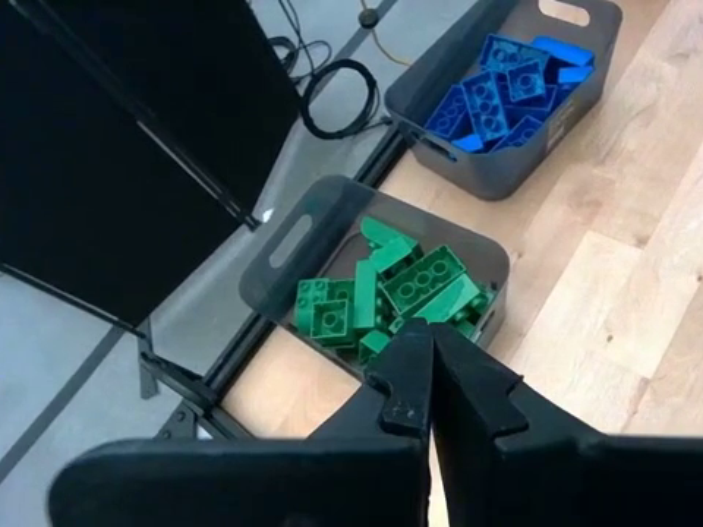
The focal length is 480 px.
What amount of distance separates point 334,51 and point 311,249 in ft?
5.882

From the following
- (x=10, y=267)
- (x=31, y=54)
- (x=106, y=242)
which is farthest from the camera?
(x=106, y=242)

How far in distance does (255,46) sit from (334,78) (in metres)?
0.394

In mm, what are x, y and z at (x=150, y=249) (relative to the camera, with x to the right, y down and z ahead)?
(-628, -43, 1533)

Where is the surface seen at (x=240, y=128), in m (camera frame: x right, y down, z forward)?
(-0.363, -0.448, 1.604)

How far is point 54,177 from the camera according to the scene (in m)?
1.240

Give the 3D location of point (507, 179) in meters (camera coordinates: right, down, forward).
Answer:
(0.141, -0.076, 0.420)

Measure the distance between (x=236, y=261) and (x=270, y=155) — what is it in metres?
0.409

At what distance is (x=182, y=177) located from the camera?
1457 mm

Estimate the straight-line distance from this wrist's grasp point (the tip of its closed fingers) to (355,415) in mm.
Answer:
48

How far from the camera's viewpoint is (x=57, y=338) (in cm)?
184.2

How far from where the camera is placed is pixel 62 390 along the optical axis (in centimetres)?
171.1

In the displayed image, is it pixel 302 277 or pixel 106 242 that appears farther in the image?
pixel 106 242

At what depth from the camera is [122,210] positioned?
4.598 feet

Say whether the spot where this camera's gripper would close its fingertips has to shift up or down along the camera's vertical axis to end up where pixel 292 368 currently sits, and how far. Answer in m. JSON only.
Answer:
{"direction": "down", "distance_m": 0.077}

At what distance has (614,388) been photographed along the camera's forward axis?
33.9cm

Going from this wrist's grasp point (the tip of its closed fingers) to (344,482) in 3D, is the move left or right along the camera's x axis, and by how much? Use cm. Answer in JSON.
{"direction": "left", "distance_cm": 1.8}

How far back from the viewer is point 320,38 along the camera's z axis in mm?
2103

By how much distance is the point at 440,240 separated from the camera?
0.388 metres

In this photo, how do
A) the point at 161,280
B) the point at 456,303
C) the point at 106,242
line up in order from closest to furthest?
the point at 456,303 → the point at 106,242 → the point at 161,280

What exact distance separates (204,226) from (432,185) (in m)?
1.266

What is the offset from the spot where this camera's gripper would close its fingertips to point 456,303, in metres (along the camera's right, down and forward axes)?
(0.059, 0.009, 0.236)

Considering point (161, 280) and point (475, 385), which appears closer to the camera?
point (475, 385)

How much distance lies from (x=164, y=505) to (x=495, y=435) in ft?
0.131

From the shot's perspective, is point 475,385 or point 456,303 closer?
point 475,385

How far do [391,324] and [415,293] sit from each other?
0.040m

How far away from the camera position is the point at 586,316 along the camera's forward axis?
370mm
